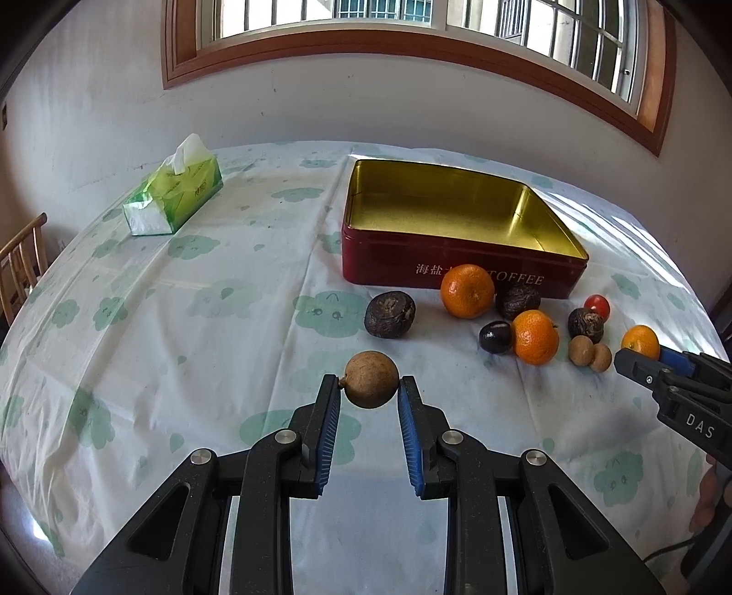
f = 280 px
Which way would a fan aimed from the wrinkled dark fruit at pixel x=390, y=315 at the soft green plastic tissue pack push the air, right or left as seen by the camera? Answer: left
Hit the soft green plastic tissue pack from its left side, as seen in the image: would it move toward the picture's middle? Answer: yes
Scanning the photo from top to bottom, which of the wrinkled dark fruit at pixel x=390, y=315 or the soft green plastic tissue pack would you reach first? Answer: the soft green plastic tissue pack
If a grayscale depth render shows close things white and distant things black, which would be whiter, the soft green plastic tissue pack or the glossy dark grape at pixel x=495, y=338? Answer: the glossy dark grape
